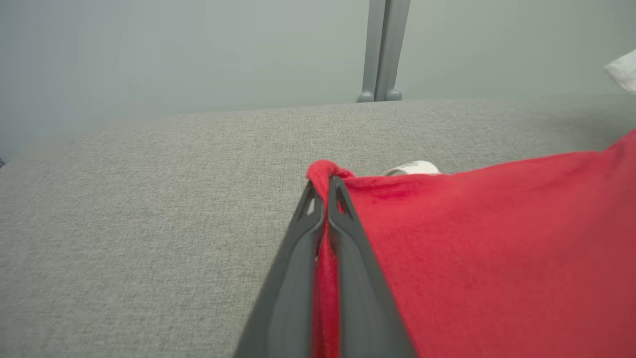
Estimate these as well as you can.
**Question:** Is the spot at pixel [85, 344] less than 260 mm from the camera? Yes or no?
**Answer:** Yes

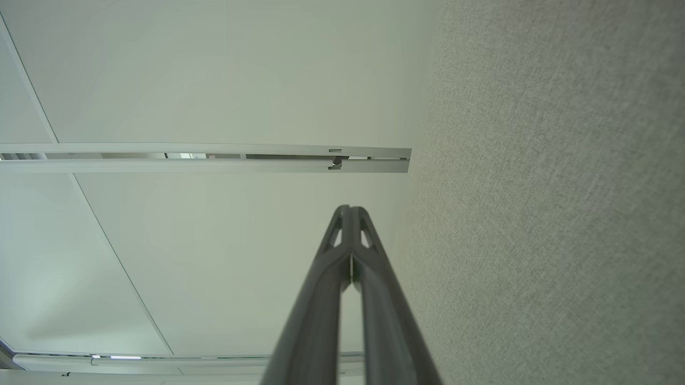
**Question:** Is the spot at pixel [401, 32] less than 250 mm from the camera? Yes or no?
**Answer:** No

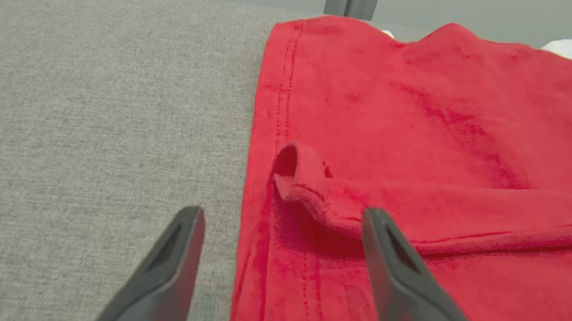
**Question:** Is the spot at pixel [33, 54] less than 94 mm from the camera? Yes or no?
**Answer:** No

